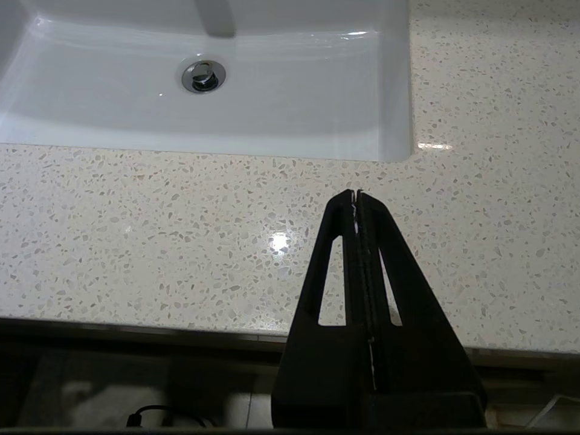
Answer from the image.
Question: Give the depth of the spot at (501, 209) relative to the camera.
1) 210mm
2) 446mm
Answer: 1) 210mm

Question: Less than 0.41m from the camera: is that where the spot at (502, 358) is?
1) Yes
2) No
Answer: 1) Yes

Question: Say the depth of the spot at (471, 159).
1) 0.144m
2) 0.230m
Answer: 2) 0.230m

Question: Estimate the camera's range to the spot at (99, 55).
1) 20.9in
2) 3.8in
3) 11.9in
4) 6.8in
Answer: 1) 20.9in

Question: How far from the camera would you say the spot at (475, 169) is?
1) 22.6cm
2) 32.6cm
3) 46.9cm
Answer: 1) 22.6cm

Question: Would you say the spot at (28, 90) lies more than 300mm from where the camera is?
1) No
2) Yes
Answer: 2) Yes

